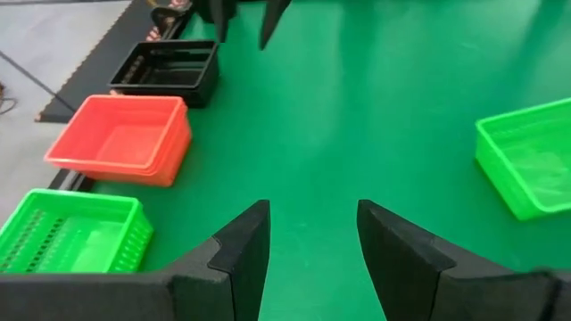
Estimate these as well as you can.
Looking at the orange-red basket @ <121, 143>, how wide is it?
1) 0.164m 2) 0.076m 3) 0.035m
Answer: 1) 0.164m
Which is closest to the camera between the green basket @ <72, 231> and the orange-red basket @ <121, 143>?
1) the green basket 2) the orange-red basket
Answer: 1) the green basket
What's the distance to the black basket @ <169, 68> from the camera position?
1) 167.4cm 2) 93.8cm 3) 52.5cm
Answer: 3) 52.5cm
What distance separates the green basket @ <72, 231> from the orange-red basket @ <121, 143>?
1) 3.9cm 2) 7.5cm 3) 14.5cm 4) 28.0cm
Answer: 3) 14.5cm
